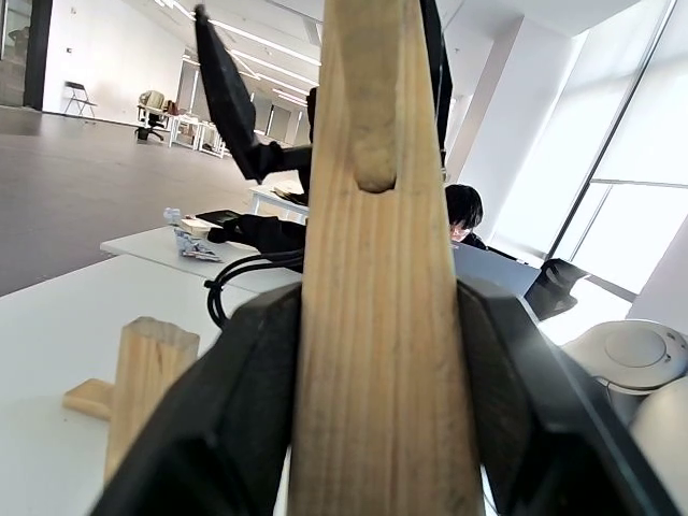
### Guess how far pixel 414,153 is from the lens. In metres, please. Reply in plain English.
The depth of pixel 414,153 is 0.09 m.

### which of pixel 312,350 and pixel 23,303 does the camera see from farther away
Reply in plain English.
Between pixel 312,350 and pixel 23,303, the object deeper in the scene is pixel 23,303.

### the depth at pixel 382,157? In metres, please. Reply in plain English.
Judging by eye, pixel 382,157 is 0.09 m from the camera.

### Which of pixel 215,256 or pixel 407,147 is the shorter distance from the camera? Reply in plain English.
Of pixel 215,256 and pixel 407,147, nearest the camera position is pixel 407,147.

